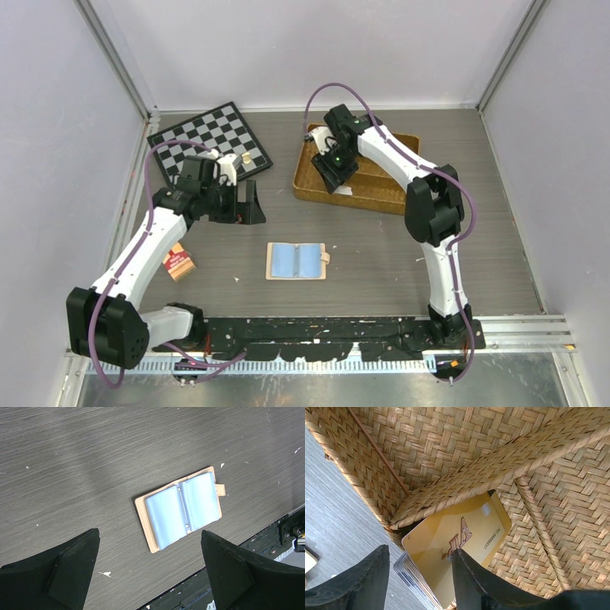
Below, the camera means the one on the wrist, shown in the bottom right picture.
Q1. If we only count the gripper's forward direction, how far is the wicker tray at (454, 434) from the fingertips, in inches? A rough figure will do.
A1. Close to 3 in.

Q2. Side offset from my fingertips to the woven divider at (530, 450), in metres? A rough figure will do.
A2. 0.06 m to the right, roughly.

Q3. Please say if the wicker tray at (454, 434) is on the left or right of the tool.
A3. It's right for the wicker tray at (454, 434).

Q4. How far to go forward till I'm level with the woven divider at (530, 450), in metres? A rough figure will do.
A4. About 0.03 m, forward only.

